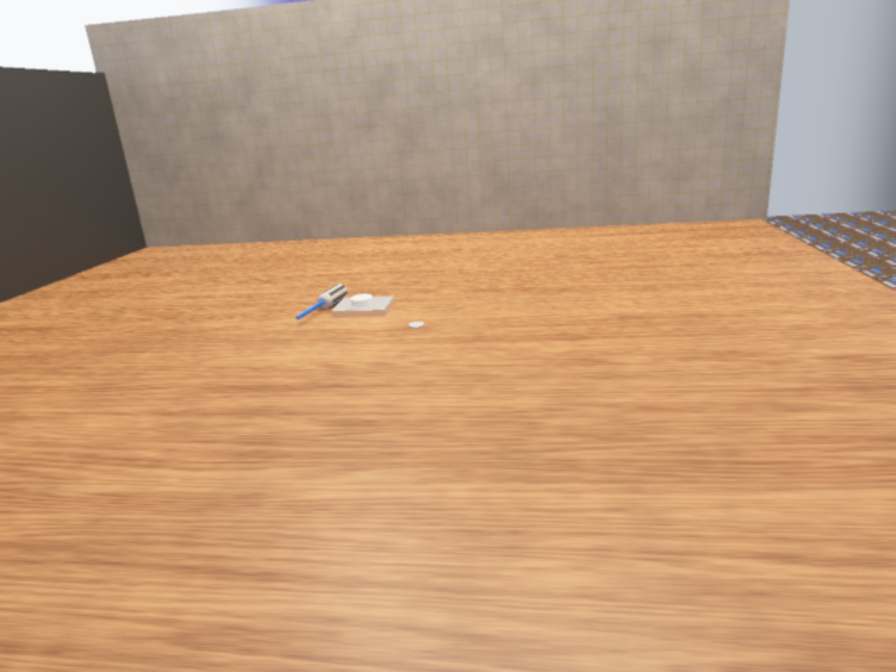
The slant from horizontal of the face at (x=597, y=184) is 90°.
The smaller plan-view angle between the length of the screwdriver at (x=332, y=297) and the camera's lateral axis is 72°.
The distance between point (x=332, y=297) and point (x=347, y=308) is 5.1 centimeters.
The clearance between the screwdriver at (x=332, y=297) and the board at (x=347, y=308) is 0.7 centimeters.
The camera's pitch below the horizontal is 20°.
